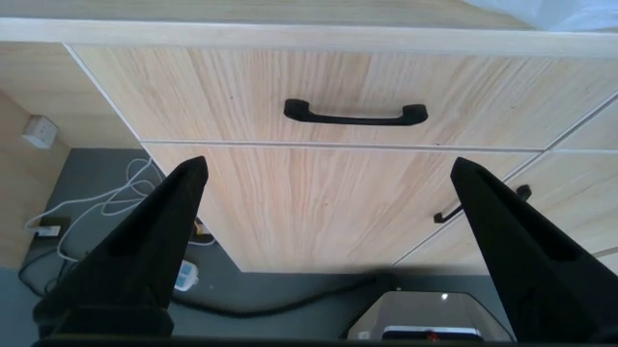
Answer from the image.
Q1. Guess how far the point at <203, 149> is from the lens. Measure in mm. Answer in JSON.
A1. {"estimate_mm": 343}

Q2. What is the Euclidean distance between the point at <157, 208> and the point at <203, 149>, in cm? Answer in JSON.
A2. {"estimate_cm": 26.0}

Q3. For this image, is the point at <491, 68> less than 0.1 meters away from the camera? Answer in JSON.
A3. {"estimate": false}

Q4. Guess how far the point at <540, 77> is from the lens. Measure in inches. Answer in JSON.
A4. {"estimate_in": 9.9}

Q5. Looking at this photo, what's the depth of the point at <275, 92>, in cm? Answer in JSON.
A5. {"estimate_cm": 26.7}

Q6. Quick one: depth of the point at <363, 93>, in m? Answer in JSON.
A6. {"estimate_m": 0.268}

